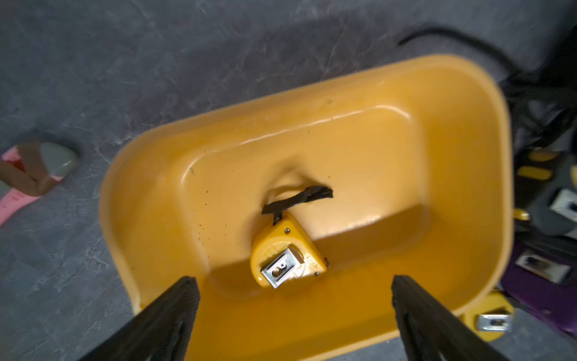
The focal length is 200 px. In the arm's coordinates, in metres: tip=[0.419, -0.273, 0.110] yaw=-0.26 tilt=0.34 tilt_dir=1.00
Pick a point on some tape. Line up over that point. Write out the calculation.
Tape: at (286, 256)
Spot straight below the gripper: (280, 230)
Gap right in the picture ≈ 0.004 m
Gap up in the picture ≈ -0.020 m
Picture right, in the arm's axes = (cos(yaw), sin(yaw)) = (cos(-0.26), sin(-0.26)) = (0.966, -0.257)
Picture up, in the arm's axes = (-sin(yaw), cos(yaw)) = (0.257, 0.966)
Move = gap right × picture right + gap up × picture up = 0.004 × (0.966, -0.257) + (-0.020) × (0.257, 0.966) = (-0.001, -0.020) m
New position = tip + move = (0.419, -0.273) + (-0.001, -0.020) = (0.418, -0.293) m
Length of the move = √((-0.001)² + (-0.020)²) = 0.02002 m
Already lined up (within 0.02 m)? 0.02002 ≥ 0.02, so no
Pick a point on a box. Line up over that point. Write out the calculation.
Box: at (452, 156)
Spot straight below the gripper: (280, 230)
Gap right in the picture ≈ 0.141 m
Gap up in the picture ≈ 0.055 m
Picture right, in the arm's axes = (cos(yaw), sin(yaw)) = (cos(-0.26), sin(-0.26)) = (0.966, -0.257)
Picture up, in the arm's axes = (-sin(yaw), cos(yaw)) = (0.257, 0.966)
Move = gap right × picture right + gap up × picture up = 0.141 × (0.966, -0.257) + 0.055 × (0.257, 0.966) = (0.150, 0.017) m
New position = tip + move = (0.419, -0.273) + (0.150, 0.017) = (0.569, -0.256) m
Length of the move = √(0.150² + 0.017²) = 0.151 m
Already lined up (within 0.02 m)? 0.151 ≥ 0.02, so no
